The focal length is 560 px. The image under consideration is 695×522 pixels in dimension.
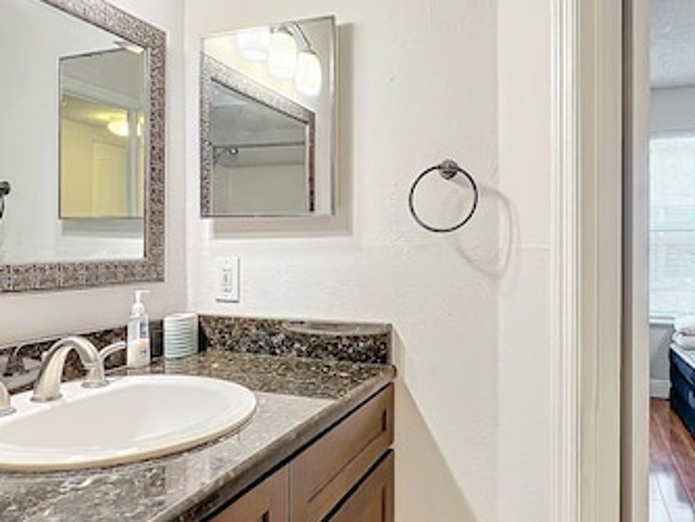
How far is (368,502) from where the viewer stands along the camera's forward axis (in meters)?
1.27

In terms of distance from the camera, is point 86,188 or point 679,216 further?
point 679,216

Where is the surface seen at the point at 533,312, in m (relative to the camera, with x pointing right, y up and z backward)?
(0.41, -0.11, -1.21)

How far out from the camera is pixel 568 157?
106cm

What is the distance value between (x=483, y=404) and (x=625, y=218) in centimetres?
54

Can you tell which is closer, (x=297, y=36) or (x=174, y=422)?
(x=174, y=422)

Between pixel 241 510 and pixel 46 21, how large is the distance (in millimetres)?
1138

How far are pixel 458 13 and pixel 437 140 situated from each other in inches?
12.4

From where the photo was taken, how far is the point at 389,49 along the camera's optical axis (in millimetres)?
1433

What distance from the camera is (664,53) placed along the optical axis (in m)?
3.59

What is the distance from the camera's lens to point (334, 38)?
146 cm

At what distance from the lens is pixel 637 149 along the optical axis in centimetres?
110

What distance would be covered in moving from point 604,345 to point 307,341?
2.46ft

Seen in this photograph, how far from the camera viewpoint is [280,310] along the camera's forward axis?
1577mm

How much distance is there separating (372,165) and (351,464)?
2.42ft

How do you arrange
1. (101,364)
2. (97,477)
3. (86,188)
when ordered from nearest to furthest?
(97,477) → (101,364) → (86,188)

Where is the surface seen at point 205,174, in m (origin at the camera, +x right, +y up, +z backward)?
(-0.40, 0.25, -1.60)

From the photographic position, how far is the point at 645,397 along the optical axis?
112cm

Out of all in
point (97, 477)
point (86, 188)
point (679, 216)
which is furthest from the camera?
point (679, 216)

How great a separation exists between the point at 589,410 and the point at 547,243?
345 millimetres

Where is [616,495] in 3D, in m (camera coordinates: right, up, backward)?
(0.54, -0.47, -1.11)

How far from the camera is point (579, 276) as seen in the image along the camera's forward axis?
105 cm
